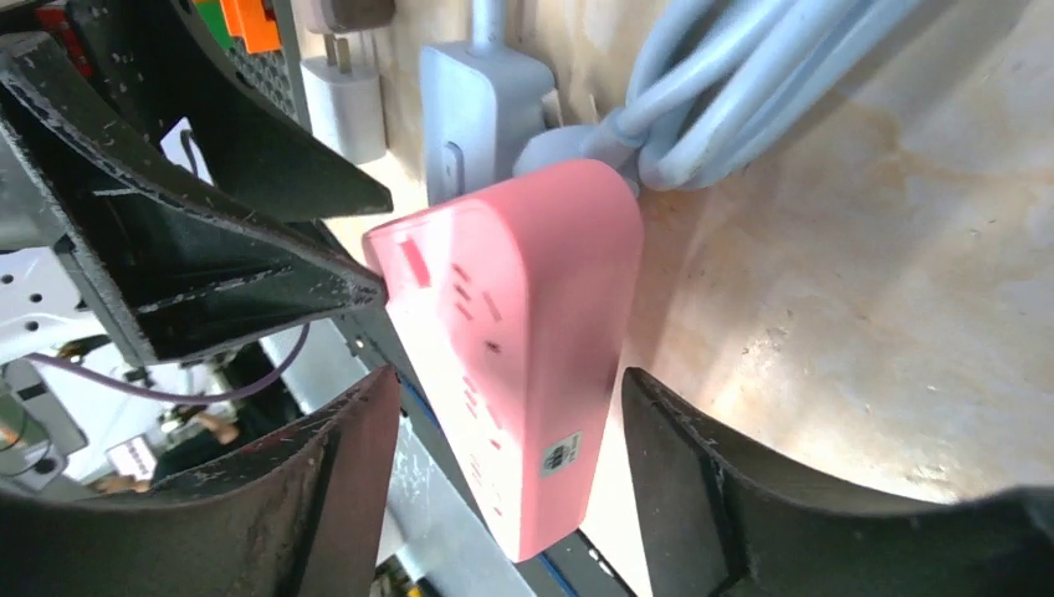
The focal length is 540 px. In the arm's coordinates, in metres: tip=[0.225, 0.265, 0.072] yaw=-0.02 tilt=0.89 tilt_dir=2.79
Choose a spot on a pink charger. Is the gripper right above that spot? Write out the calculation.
Pink charger: pixel (506, 264)
Going straight down, the gripper lands at: (513, 376)
Gap right in the image: about 0.013 m
Gap up in the image: about 0.047 m
Image right, in the arm's axes = (cos(yaw), sin(yaw)) = (cos(-0.02), sin(-0.02)) = (1.000, -0.020)
Image up, in the arm's axes = (-sin(yaw), cos(yaw)) = (0.020, 1.000)
Move = gap right * image right + gap up * image up = 0.013 * (1.000, -0.020) + 0.047 * (0.020, 1.000) = (0.014, 0.047) m
Goal = tip + move = (0.225, 0.265) + (0.014, 0.047) = (0.239, 0.312) m
Length of the move = sqrt(0.014^2 + 0.047^2) = 0.049 m
Lined up (within 0.02 m)? 0.049 >= 0.02, so no
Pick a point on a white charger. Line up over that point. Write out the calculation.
White charger: pixel (342, 83)
Going straight down, the gripper lands at: (513, 376)
Gap right in the image: about -0.170 m
Gap up in the image: about 0.041 m
Image right, in the arm's axes = (cos(yaw), sin(yaw)) = (cos(-0.02), sin(-0.02)) = (1.000, -0.020)
Image up, in the arm's axes = (-sin(yaw), cos(yaw)) = (0.020, 1.000)
Move = gap right * image right + gap up * image up = -0.170 * (1.000, -0.020) + 0.041 * (0.020, 1.000) = (-0.169, 0.044) m
Goal = tip + move = (0.225, 0.265) + (-0.169, 0.044) = (0.056, 0.309) m
Length of the move = sqrt((-0.169)^2 + 0.044^2) = 0.175 m
Lined up to begin with (within 0.02 m)? 0.175 >= 0.02, so no
